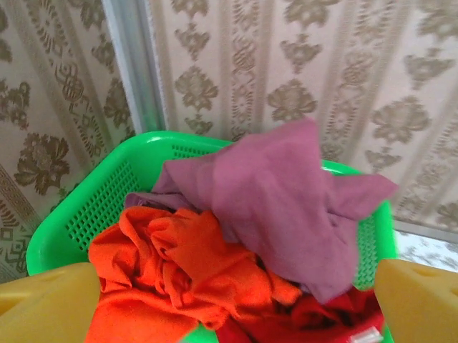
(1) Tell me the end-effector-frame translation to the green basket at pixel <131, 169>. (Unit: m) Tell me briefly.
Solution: You'd move 0.153 metres left, 0.107 metres down and 0.307 metres forward.
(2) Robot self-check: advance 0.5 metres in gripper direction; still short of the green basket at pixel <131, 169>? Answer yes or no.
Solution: No
